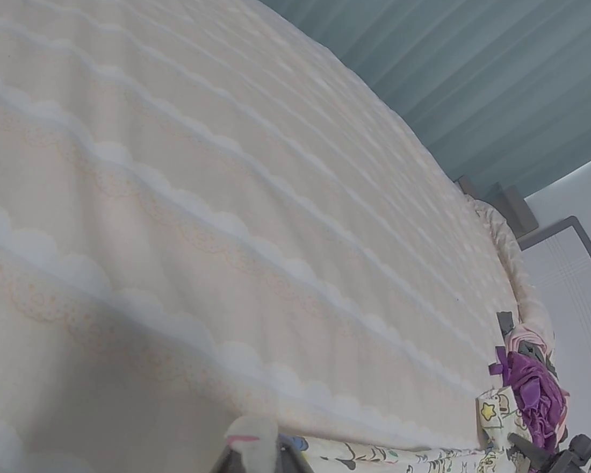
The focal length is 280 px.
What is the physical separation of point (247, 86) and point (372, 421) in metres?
0.351

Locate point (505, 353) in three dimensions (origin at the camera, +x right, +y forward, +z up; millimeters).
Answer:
(419, 451, -205)

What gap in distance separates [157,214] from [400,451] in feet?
0.720

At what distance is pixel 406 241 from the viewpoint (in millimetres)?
371

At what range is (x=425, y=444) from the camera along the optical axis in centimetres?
19.1

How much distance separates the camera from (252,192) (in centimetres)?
20.8

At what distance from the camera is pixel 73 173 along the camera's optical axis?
123mm

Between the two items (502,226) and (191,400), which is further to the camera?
(502,226)

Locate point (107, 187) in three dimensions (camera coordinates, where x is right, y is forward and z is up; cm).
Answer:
(-9.9, 13.2, 3.0)

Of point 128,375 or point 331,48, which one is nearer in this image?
point 128,375

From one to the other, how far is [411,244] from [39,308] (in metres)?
0.396

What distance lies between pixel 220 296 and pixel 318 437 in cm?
9.8

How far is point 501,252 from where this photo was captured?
102.5 cm

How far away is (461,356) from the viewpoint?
0.325 metres

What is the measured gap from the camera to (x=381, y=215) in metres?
0.353

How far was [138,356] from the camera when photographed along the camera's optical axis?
98 millimetres

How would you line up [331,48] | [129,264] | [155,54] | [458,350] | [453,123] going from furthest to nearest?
1. [453,123]
2. [331,48]
3. [458,350]
4. [155,54]
5. [129,264]

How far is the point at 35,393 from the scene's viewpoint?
0.212 ft

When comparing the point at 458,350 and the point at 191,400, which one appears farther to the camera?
the point at 458,350

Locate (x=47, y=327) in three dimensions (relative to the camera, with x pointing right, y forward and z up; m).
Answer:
(-0.098, 0.080, -0.031)

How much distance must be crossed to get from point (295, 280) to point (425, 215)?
0.412m

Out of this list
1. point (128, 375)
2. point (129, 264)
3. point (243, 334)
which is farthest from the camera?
point (243, 334)
